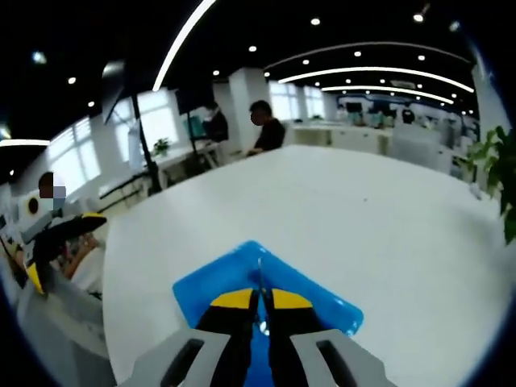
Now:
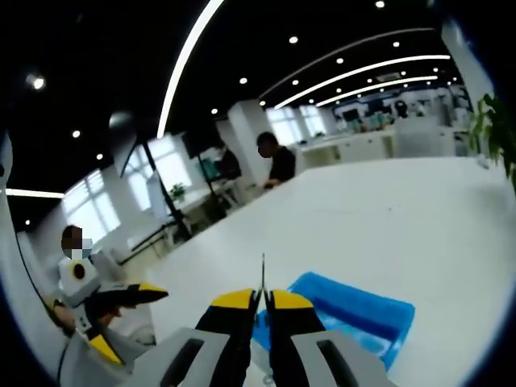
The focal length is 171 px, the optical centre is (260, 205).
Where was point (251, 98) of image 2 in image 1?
[256, 67]
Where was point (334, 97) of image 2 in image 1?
[342, 86]
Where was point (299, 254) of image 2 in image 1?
[257, 222]
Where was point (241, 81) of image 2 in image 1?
[250, 49]
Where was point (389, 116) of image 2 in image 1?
[392, 120]
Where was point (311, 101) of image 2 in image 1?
[317, 84]
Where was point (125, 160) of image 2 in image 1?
[110, 109]
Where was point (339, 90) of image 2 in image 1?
[348, 81]
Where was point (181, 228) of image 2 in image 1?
[154, 180]
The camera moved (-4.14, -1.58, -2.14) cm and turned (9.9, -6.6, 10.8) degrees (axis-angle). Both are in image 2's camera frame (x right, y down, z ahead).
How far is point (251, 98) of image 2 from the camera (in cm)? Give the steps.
In image 1: (256, 67)
Lens distortion: too large to triangulate
Depth by eye ≈ 351.7 cm
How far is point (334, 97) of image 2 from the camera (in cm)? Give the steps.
In image 1: (342, 86)
Lens distortion: too large to triangulate
Depth by eye ≈ 441.3 cm
